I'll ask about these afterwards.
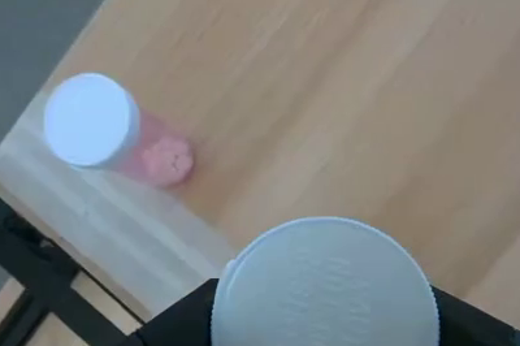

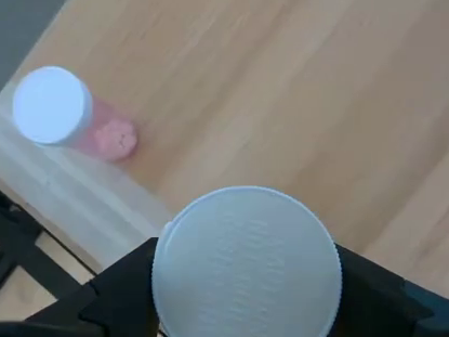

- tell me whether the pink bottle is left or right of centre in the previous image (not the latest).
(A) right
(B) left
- B
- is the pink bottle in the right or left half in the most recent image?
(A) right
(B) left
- B
